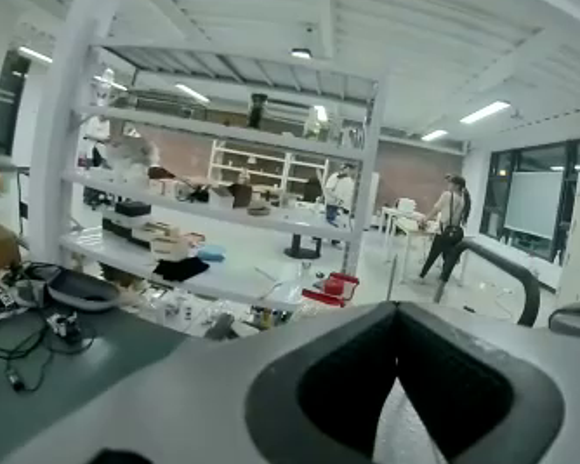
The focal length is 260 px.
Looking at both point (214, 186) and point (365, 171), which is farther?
point (214, 186)

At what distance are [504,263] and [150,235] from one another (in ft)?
6.544

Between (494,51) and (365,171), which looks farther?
(494,51)

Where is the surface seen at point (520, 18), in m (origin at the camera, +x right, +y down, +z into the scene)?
(1.739, -1.723, 1.096)

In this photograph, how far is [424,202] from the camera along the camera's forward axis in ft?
17.061

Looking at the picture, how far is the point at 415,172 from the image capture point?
5.082m

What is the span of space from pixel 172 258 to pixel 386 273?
2943mm

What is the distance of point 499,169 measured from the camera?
3.996m

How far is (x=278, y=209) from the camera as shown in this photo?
5.259 feet

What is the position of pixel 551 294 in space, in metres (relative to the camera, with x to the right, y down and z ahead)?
(3.690, 1.209, 2.682)

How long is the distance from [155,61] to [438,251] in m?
3.496

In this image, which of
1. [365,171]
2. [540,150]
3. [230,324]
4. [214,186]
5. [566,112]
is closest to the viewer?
[365,171]

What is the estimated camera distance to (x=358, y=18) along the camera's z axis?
198.9 centimetres

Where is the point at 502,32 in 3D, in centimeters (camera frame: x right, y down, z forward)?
(177.1, -176.9, 135.2)

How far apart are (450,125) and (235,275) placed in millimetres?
4307

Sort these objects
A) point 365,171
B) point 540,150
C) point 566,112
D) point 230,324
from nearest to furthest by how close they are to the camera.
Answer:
point 365,171 < point 230,324 < point 566,112 < point 540,150

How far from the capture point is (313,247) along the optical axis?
4.496 meters

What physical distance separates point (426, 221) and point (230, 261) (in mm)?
2521

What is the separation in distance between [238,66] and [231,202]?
874mm

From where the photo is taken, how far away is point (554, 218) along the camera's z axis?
2.951 m

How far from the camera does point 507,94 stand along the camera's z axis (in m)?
2.406

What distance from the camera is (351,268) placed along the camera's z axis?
1.369 metres
